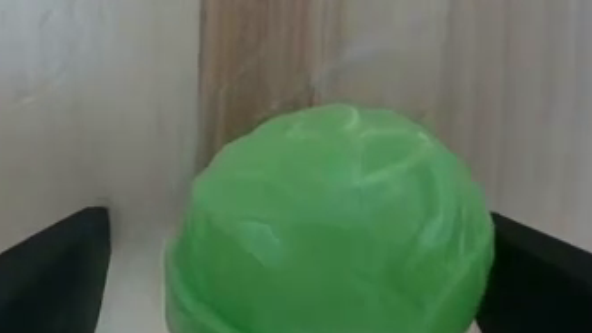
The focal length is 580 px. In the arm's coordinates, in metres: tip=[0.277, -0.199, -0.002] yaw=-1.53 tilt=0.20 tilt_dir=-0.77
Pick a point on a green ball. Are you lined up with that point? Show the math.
Green ball: pixel (328, 264)
Where the gripper would land: (287, 237)
Offset right in the picture ~ -0.003 m
Offset up in the picture ~ 0.009 m, ignoring height (the point only appears below the landing spot because of the viewpoint)
Picture right, in the arm's axes = (cos(yaw), sin(yaw)) = (cos(-1.53), sin(-1.53)) = (0.041, -0.999)
Picture up, in the arm's axes = (-sin(yaw), cos(yaw)) = (0.999, 0.041)
Move = offset right * picture right + offset up * picture up = -0.003 * (0.041, -0.999) + 0.009 * (0.999, 0.041) = (0.009, 0.003) m
New position = tip + move = (0.277, -0.199) + (0.009, 0.003) = (0.286, -0.196) m
Length of the move = sqrt(0.009**2 + 0.003**2) = 0.009 m
Lined up (within 0.02 m)? 0.009 < 0.02, so yes
